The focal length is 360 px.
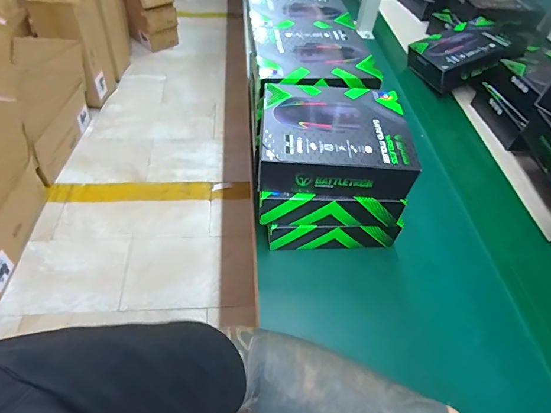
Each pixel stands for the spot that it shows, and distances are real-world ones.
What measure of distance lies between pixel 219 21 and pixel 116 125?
1.214m

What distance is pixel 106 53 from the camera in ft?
5.514

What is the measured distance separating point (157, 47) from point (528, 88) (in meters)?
2.024

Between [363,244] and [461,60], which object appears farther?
[461,60]

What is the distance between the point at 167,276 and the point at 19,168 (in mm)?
621

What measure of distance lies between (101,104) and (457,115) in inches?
63.96

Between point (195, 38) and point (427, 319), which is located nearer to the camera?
point (427, 319)

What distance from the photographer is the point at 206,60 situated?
2126mm

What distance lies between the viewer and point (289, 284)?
0.523 m

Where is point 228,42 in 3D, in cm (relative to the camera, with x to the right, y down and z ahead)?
(-29.4, -102.2, 223.1)

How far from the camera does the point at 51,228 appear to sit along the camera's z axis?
1.321m

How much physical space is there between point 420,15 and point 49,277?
1470 millimetres

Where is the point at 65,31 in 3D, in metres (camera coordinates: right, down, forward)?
(-0.880, -0.731, 1.482)

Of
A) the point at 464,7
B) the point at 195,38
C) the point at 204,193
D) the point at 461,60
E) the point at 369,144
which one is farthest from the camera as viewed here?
the point at 195,38

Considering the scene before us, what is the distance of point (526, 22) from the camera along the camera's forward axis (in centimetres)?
87.5

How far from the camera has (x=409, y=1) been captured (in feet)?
3.491

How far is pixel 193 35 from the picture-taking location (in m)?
2.317

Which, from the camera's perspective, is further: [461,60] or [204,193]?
[204,193]

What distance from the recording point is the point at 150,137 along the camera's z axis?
1.692 meters

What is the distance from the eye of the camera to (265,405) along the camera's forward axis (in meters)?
0.340

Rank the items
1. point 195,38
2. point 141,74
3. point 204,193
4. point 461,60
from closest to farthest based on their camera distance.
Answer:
point 461,60 → point 204,193 → point 141,74 → point 195,38

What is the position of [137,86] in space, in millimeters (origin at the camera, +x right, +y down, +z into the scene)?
(-753, -652, 1936)

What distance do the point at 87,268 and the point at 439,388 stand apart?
1.240 metres
